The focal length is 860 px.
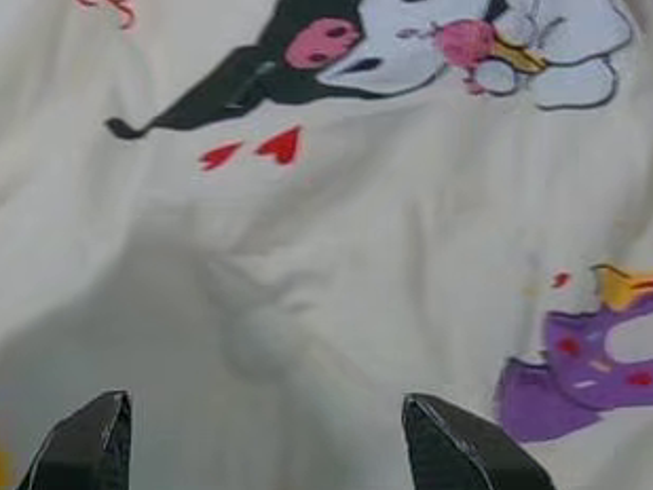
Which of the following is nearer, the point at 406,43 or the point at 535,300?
the point at 535,300

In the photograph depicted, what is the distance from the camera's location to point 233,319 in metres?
0.376

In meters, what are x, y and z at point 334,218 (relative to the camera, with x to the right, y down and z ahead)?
(0.002, -0.011, 0.394)

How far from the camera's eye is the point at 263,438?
33.7 cm

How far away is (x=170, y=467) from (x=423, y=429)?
23.1 centimetres

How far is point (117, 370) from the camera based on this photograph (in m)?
0.353

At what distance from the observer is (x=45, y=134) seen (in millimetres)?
470

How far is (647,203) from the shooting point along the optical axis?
1.297 ft

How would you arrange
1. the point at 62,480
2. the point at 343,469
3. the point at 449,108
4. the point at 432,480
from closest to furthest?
the point at 62,480, the point at 432,480, the point at 343,469, the point at 449,108

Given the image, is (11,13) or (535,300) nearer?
(535,300)

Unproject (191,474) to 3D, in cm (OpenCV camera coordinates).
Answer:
(-5.2, 8.7, 32.3)

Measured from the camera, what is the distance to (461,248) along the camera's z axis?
1.253 ft

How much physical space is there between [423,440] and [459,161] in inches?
12.07

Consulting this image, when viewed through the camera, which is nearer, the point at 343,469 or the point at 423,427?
the point at 423,427

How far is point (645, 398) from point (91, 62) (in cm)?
34.9

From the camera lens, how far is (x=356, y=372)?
0.349 m

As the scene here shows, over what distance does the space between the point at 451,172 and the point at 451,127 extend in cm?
2.5

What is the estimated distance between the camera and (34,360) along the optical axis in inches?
14.43

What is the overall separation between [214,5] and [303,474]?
300 millimetres

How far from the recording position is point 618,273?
0.372 meters

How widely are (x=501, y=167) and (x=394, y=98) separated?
0.059 metres

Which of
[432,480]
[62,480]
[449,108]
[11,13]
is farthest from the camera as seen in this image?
[11,13]

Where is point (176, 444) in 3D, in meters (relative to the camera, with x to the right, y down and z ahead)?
(-0.059, 0.078, 0.331)
